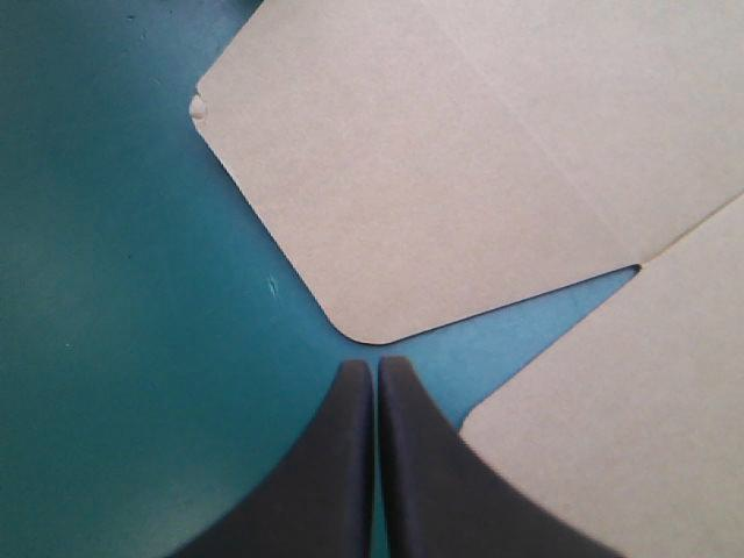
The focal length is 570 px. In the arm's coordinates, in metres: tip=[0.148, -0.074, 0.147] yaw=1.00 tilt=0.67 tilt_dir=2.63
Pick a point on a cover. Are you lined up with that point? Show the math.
Cover: pixel (390, 198)
Going straight down, the gripper lands at: (385, 411)
Offset right in the image ≈ 0.004 m
Offset up in the image ≈ 0.076 m
Image right, in the arm's axes = (cos(yaw), sin(yaw)) = (cos(1.00), sin(1.00)) = (0.540, 0.841)
Image up, in the arm's axes = (-sin(yaw), cos(yaw)) = (-0.841, 0.540)
Move = offset right × image right + offset up × image up = 0.004 × (0.540, 0.841) + 0.076 × (-0.841, 0.540) = (-0.062, 0.044) m
Goal = tip + move = (0.148, -0.074) + (-0.062, 0.044) = (0.086, -0.030) m
Length of the move = √((-0.062)² + 0.044²) = 0.076 m
Lined up (within 0.02 m)? 0.076 ≥ 0.02, so no
